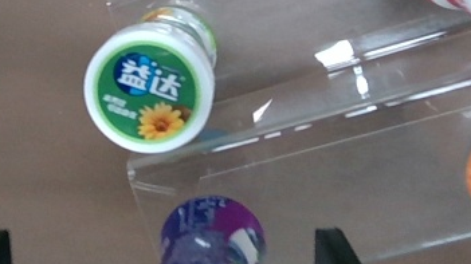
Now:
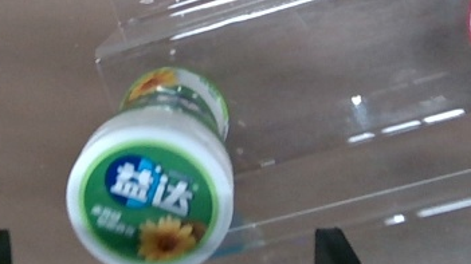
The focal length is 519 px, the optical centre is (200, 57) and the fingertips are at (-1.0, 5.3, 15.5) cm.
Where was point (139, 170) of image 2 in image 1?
[139, 65]
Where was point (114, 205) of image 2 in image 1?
[121, 94]
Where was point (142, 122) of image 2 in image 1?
[142, 29]
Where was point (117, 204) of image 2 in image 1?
[123, 92]
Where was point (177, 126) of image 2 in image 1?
[169, 32]
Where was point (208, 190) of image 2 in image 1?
[193, 81]
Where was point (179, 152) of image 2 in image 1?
[170, 50]
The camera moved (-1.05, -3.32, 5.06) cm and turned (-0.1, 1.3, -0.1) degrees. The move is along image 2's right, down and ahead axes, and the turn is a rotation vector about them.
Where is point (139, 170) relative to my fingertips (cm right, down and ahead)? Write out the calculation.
Same point in image 1: (139, 65)
Lens distortion: small
Without the rotation = (139, 65) rotated by (0.1, -1.3, 0.1) degrees = (127, 64)
Shift in y = 64 − 170 = -106 px
Pixels from centre = 64 − 57 = 7 px
Depth = (focal length × move down − pixels from centre × move ahead) ÷ shift = (519 × (-3.32) − 7 × 5.06) ÷ (-106) = (-1723.08 − 35.42) ÷ (-106) = -1758.5 ÷ (-106) = 16.6 cm
Right of the camera = (x − centre x) × depth ÷ focal length = (139 − 200) × 16.6 ÷ 519 = -2.0 cm
Down from the camera = (y − centre y) × depth ÷ focal length = (170 − 57) × 16.6 ÷ 519 = 3.6 cm
Offset = (right, down, depth) − fingertips = (-2.0, 3.6, 16.6) − (-1.0, 5.3, 15.5) = (-1.0, -1.7, 1.1) cm
Is that point where the fingertips would close? maybe
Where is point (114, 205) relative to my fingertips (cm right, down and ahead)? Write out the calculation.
Same point in image 1: (121, 94)
Lens distortion: small
Without the rotation = (121, 94) rotated by (0.1, -1.3, 0.1) degrees = (109, 93)
Shift in y = 93 − 205 = -112 px
Pixels from centre = 93 − 57 = 36 px
Depth = (focal length × move down − pixels from centre × move ahead) ÷ shift = (519 × (-3.32) − 36 × 5.06) ÷ (-112) = (-1723.08 − 182.16) ÷ (-112) = -1905.24 ÷ (-112) = 17.0 cm
Right of the camera = (x − centre x) × depth ÷ focal length = (114 − 200) × 17.0 ÷ 519 = -2.8 cm
Down from the camera = (y − centre y) × depth ÷ focal length = (205 − 57) × 17.0 ÷ 519 = 4.8 cm
Offset = (right, down, depth) − fingertips = (-2.8, 4.8, 17.0) − (-1.0, 5.3, 15.5) = (-1.8, -0.5, 1.5) cm
Is that point where the fingertips would close? no
